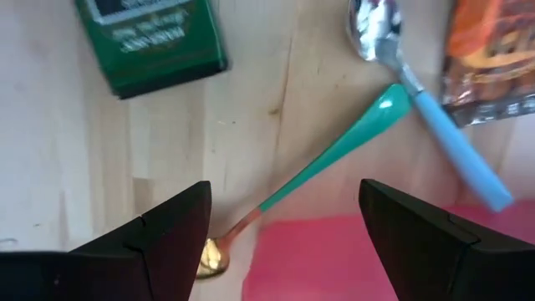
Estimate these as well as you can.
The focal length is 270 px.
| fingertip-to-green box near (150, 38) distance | 92 millimetres |
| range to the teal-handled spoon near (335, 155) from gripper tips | 59 millimetres |
